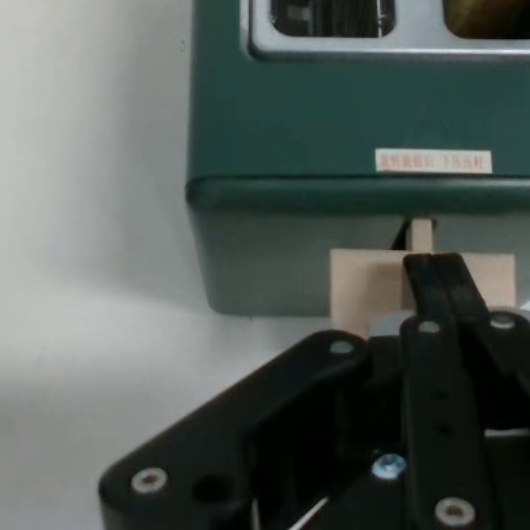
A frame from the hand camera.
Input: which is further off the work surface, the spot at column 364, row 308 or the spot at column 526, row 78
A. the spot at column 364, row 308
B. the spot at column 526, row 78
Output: B
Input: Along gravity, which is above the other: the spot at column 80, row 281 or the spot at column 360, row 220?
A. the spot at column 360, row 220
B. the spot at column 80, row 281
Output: A
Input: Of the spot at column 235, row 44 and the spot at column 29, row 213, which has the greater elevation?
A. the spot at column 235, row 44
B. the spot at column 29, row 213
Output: A
